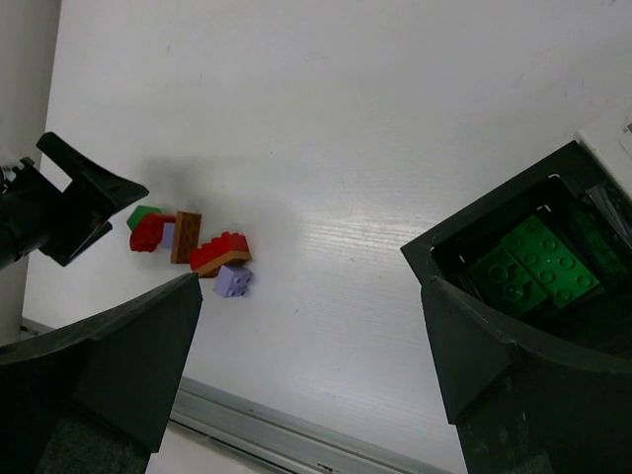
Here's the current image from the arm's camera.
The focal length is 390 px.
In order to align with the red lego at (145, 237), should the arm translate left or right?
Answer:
Left
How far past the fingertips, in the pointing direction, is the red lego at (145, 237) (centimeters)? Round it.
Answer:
23 cm
